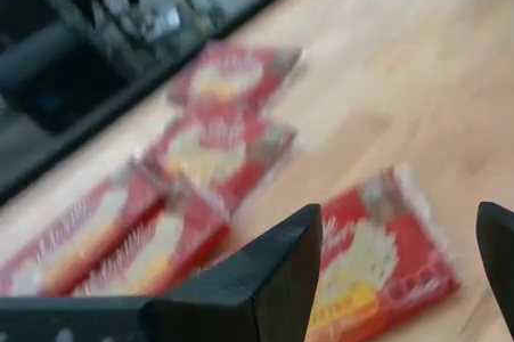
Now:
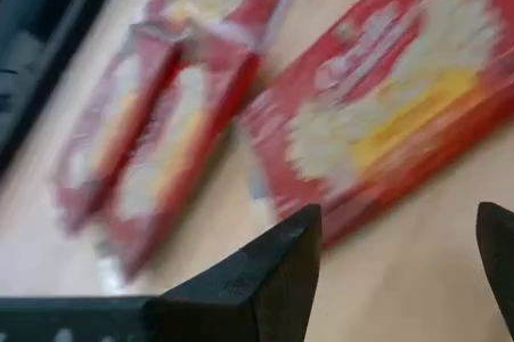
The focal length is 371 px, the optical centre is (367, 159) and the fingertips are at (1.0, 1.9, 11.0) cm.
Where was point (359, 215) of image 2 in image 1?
out of view
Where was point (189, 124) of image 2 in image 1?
[154, 267]
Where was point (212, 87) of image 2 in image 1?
[186, 240]
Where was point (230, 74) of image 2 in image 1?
[203, 236]
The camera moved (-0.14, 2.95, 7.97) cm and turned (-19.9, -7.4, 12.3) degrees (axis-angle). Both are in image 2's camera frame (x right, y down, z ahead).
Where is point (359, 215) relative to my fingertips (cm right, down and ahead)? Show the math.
Match in image 1: out of view, so can't triangulate
Estimated depth ≈ 16.5 cm
Right of the camera = (x − centre x) × depth ÷ focal length = (359 − 367) × 16.5 ÷ 371 = -0.4 cm
Down from the camera = (y − centre y) × depth ÷ focal length = (215 − 159) × 16.5 ÷ 371 = 2.5 cm
Offset = (right, down, depth) − fingertips = (-0.4, 2.5, 16.5) − (1.0, 1.9, 11.0) = (-1.4, 0.6, 5.5) cm
Between the fingers? no
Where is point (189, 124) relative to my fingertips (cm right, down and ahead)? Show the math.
Match in image 1: (154, 267)
Lens distortion: small
Without the rotation = (154, 267) rotated by (19.9, 7.4, -12.3) degrees = (234, 167)
Disparity in x = 234 − 189 = 45 px
Pixels from centre = 234 − 367 = -133 px
Depth = (focal length × move right − pixels from centre × move ahead) ÷ disparity = (371 × (-0.14) − (-133) × 7.97) ÷ 45 = (-51.94 − (-1060.01)) ÷ 45 = 1008.07 ÷ 45 = 22.4 cm
Right of the camera = (x − centre x) × depth ÷ focal length = (189 − 367) × 22.4 ÷ 371 = -10.7 cm
Down from the camera = (y − centre y) × depth ÷ focal length = (124 − 159) × 22.4 ÷ 371 = -2.1 cm
Offset = (right, down, depth) − fingertips = (-10.7, -2.1, 22.4) − (1.0, 1.9, 11.0) = (-11.7, -4.0, 11.4) cm
Between the fingers? no
